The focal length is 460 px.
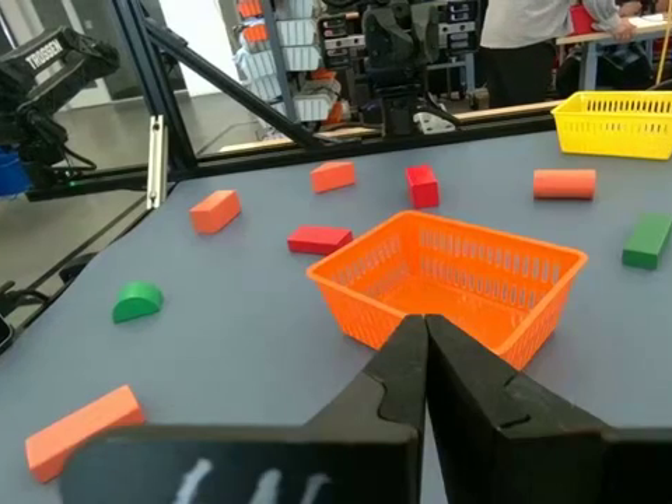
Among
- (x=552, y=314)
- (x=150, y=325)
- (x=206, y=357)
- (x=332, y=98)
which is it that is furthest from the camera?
(x=332, y=98)

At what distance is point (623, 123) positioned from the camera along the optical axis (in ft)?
1.651

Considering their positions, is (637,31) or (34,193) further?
(637,31)

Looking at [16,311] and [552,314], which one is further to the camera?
[16,311]

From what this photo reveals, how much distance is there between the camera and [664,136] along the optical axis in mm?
482

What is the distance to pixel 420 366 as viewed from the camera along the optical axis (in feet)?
0.244

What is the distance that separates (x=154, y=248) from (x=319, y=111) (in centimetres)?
237.7

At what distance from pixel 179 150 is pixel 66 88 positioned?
281 millimetres

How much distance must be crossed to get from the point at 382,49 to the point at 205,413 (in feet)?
1.275

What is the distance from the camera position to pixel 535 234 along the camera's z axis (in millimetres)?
397

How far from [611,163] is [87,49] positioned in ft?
2.989

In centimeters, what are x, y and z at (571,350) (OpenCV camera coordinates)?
(14.5, 6.1, 26.5)

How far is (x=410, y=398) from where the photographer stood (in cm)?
6.4

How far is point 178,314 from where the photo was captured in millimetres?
392

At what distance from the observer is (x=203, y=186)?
0.710 meters

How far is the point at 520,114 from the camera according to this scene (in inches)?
27.84

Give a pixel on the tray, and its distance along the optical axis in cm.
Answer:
(450, 286), 34.7 cm

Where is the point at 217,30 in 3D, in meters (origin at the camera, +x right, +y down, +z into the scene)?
(-1.046, -1.984, 4.155)
